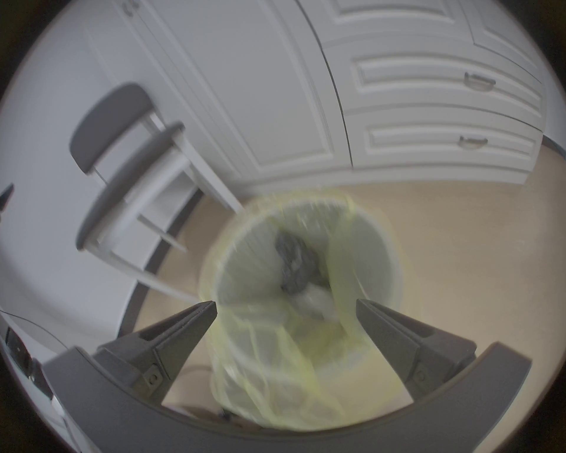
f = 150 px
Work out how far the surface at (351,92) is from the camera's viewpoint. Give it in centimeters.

~27.9 cm

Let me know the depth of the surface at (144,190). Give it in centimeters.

~25.2 cm

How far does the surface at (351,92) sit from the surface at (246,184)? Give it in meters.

~0.557 m

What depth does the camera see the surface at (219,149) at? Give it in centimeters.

~55.0 cm

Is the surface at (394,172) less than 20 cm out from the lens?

No

